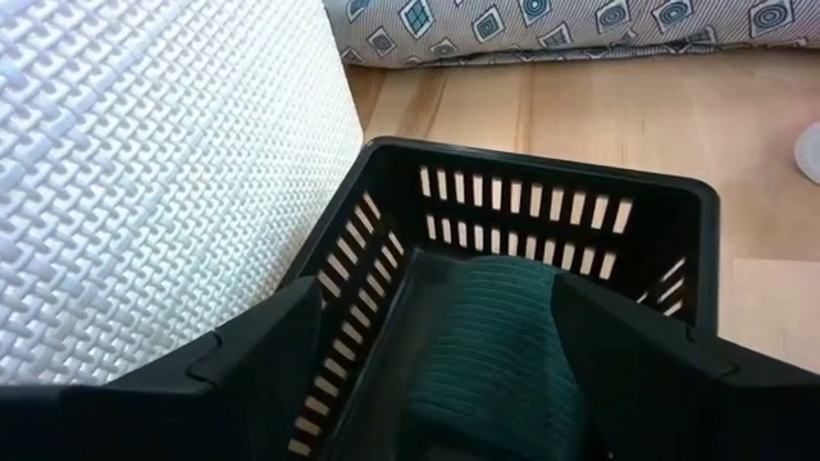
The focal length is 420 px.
**tool tip to the grey patterned cloth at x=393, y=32, in tool frame**
Left by 2.0 cm; up by 7.8 cm; forward by 18.1 cm.

